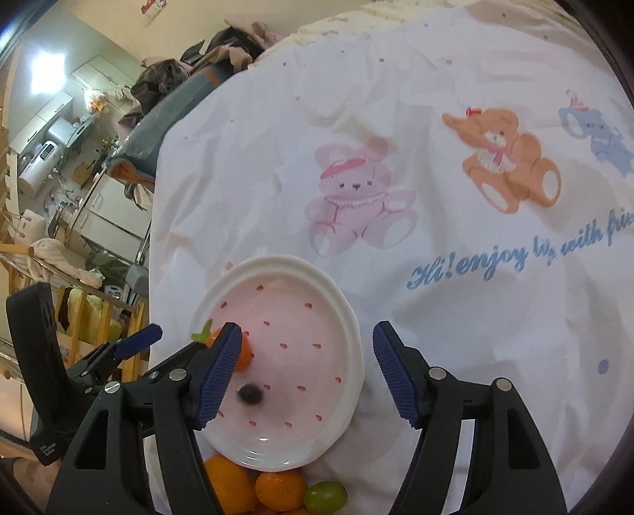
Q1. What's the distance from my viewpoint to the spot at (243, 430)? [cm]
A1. 18.8 cm

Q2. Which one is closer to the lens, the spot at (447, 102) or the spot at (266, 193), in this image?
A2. The spot at (447, 102)

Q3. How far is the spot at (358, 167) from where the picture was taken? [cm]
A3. 24.5 cm

